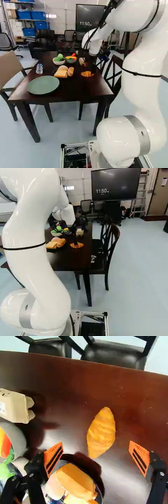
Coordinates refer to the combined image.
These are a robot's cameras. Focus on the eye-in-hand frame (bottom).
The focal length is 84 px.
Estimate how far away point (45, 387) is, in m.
0.257
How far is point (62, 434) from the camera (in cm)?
28.5
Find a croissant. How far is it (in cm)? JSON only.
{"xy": [101, 432], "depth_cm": 18.6}
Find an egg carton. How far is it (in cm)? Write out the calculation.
Location: (12, 406)
Edge pixels: (8, 420), (15, 391)
Size in pixels = √((15 − 8)² + (420 − 391)²) = 30 px
Real size ≈ 9.2 cm
Distance from the camera = focal length × real size / size in pixels = 84 × 9.2 / 30 = 25.8 cm
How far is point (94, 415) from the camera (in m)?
0.225
